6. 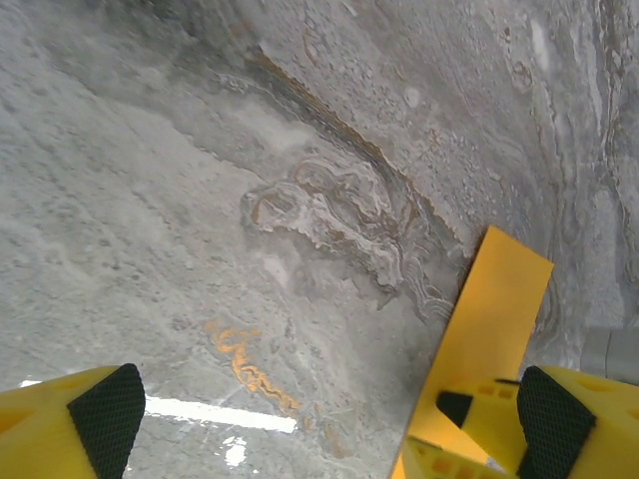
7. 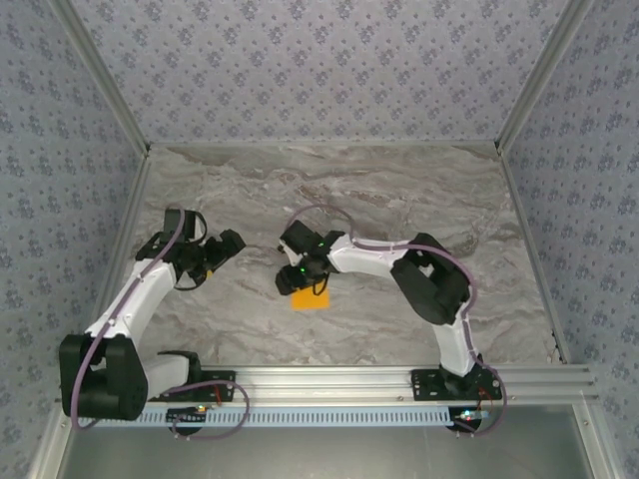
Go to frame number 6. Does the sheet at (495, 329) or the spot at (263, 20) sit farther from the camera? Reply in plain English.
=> Of the sheet at (495, 329) and the spot at (263, 20), the more remote from the camera is the sheet at (495, 329).
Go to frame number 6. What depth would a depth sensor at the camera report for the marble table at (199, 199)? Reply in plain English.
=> The image puts the marble table at (199, 199) at a depth of 0.162 m.
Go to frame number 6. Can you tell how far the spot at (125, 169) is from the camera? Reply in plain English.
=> The estimated depth of the spot at (125, 169) from the camera is 0.147 m.
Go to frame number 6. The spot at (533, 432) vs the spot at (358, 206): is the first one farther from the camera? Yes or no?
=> No.
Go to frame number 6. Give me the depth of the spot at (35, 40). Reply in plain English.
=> The image puts the spot at (35, 40) at a depth of 0.128 m.
